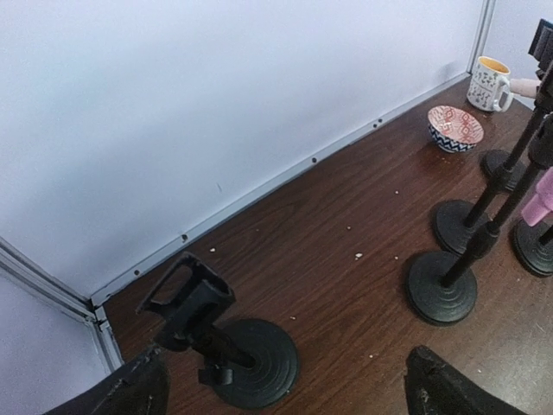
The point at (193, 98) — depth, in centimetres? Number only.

32.9

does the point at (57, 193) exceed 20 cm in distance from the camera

Yes

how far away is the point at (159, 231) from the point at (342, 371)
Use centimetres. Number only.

33.4

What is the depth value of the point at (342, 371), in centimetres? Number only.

31.1

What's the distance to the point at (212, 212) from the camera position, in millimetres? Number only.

479

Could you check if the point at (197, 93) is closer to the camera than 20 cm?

No

